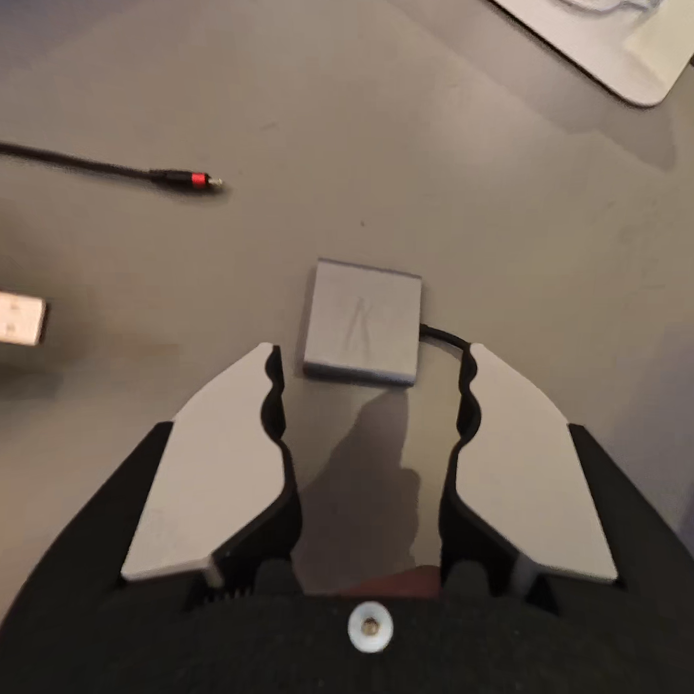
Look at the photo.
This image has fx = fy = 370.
Which lies at a shorter distance from the camera: pixel (590, 493) or pixel (550, 370)? Tell me briefly.
=> Going with pixel (590, 493).
From where this photo was taken, how far away is pixel (57, 421)? Tell me briefly.
=> Around 15.5cm.
Given pixel (72, 200) and pixel (511, 409), return the one closer to the camera. Tell me briefly.
=> It's pixel (511, 409).
ok so pixel (686, 159) and pixel (639, 293), which one is further away from the camera in this shot
Tell me briefly.
=> Pixel (686, 159), I'd say.
What's the 3D distance pixel (511, 409) to pixel (550, 370)? Tell me briefly.
=> 12.0cm or so.
